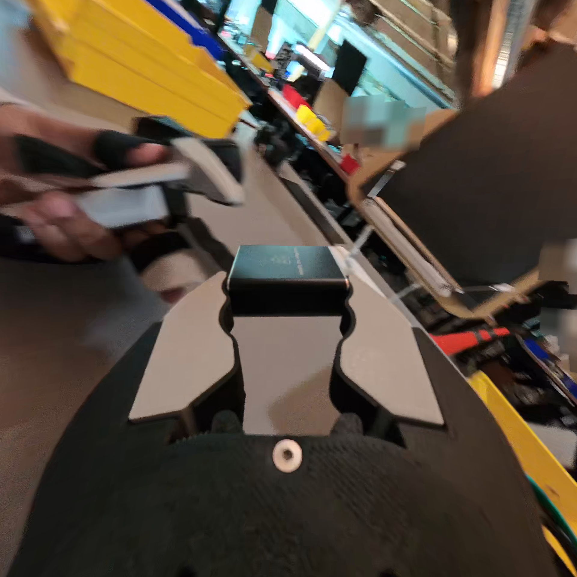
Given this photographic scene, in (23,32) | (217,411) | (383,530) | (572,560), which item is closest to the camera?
(383,530)

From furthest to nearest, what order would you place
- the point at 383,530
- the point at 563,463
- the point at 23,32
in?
1. the point at 563,463
2. the point at 23,32
3. the point at 383,530

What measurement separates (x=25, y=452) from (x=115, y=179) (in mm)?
143

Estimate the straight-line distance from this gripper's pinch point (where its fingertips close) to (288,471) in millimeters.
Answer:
106

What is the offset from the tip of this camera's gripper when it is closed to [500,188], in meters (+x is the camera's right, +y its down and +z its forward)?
(0.348, -0.157, 0.251)

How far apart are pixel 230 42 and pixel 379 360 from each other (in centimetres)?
337.7

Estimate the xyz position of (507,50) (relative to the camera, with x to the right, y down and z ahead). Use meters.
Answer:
(2.695, -2.940, 2.984)

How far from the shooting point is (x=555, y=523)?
22.8cm

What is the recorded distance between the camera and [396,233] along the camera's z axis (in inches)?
16.24

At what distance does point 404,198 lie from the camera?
42.7 centimetres

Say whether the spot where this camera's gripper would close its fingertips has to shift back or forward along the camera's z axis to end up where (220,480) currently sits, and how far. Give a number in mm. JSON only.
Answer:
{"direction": "back", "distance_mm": 99}

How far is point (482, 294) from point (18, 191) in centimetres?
53.1

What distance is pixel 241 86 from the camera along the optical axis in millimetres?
2596

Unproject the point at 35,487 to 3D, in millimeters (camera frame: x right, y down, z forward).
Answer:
(-123, 97, 117)

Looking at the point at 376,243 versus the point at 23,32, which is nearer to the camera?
the point at 23,32

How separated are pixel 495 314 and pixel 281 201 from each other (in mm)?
2870

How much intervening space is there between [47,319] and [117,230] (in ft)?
0.242

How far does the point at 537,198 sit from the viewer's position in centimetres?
38.4

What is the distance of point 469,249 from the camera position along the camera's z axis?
0.394m

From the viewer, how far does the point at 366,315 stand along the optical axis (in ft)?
0.318

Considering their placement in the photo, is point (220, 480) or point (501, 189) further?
point (501, 189)

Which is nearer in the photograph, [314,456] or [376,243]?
[314,456]

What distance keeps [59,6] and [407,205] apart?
64.7cm

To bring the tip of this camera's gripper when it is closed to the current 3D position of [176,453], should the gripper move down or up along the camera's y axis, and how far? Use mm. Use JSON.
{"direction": "down", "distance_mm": 41}

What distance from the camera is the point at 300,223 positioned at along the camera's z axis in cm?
56.6

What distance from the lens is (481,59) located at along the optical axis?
148.20 inches

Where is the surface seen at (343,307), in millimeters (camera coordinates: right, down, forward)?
(27, 10, 121)
